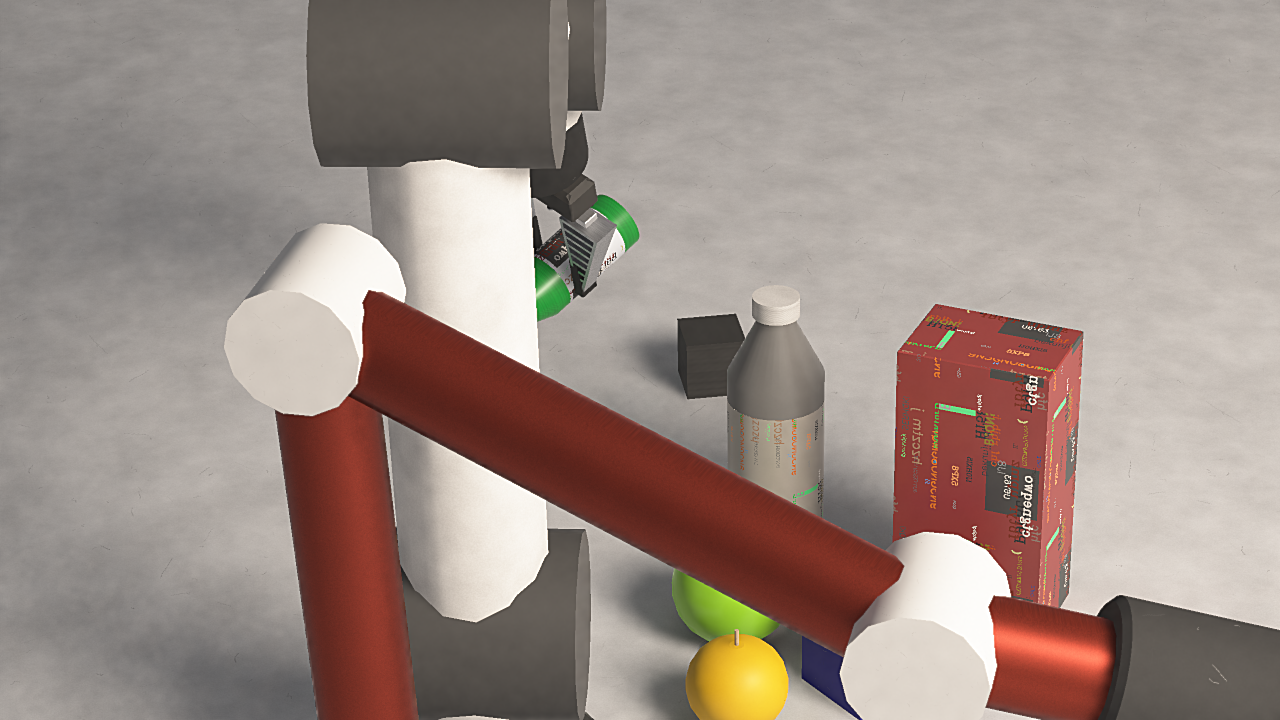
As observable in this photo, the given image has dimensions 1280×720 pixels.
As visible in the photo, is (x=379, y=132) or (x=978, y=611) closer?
(x=978, y=611)

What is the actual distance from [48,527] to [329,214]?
19.43 inches

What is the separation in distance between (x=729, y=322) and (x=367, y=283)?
0.911m

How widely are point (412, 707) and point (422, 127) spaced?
0.284 m

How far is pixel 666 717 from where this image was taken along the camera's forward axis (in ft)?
5.872

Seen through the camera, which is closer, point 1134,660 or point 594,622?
point 1134,660

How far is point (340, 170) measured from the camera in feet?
8.143

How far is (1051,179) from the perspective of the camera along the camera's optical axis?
2439 mm

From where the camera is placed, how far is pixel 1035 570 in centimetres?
181.9

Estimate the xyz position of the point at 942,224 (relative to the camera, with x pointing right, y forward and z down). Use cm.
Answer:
(23.8, 237.0, -10.7)

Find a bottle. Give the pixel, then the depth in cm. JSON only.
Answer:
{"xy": [778, 403], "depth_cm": 188.0}

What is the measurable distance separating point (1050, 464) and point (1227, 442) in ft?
1.018

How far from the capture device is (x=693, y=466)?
1200mm

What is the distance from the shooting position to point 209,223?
239.8cm

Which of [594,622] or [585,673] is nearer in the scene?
[585,673]

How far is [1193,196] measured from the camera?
7.893 feet

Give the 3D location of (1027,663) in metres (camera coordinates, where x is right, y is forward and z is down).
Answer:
(0.150, 1.166, 0.118)

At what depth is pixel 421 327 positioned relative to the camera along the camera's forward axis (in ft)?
4.042
